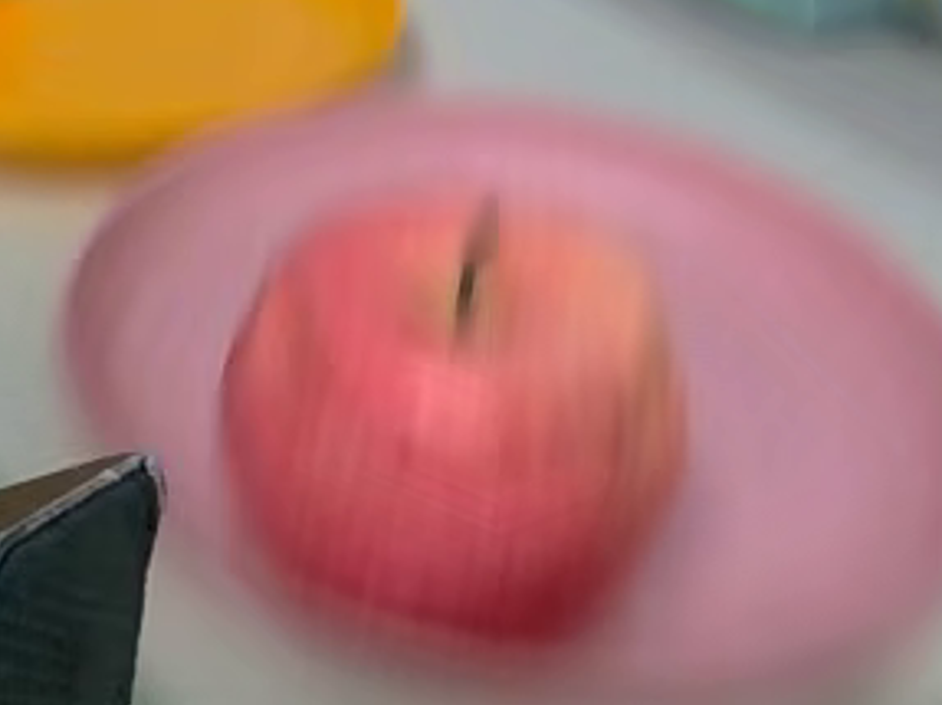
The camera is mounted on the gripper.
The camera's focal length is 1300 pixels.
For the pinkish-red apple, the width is 3.0 in.
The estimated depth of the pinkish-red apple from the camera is 7.5 in.
